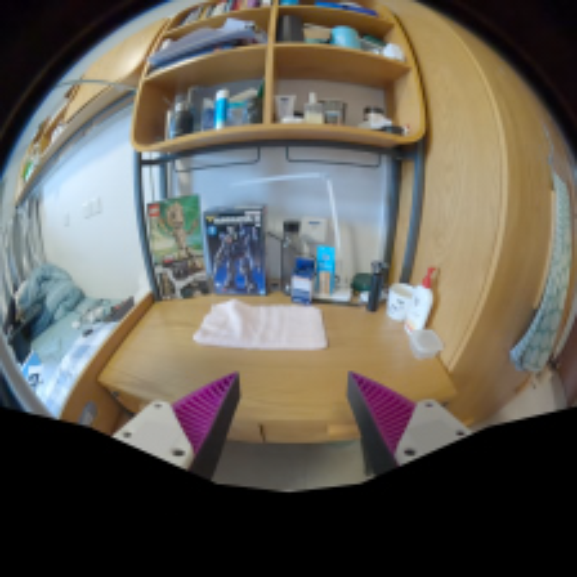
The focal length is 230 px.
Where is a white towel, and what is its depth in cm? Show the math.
Pixel: (261, 325)
Edges: (205, 321), (323, 330)
Size in pixels = sqrt((323 - 205)**2 + (330 - 321)**2) = 118 px
Real size ~ 34.6 cm
Depth = focal length * real size / size in pixels = 230 * 34.6 / 118 = 67.4 cm
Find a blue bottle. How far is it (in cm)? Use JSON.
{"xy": [325, 269], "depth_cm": 71.7}
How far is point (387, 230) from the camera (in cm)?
79.8
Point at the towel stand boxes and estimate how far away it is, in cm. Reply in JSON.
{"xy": [233, 248], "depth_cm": 70.8}
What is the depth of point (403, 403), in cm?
9.9
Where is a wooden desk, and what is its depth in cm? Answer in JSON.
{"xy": [245, 387], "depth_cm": 44.6}
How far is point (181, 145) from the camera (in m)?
0.51
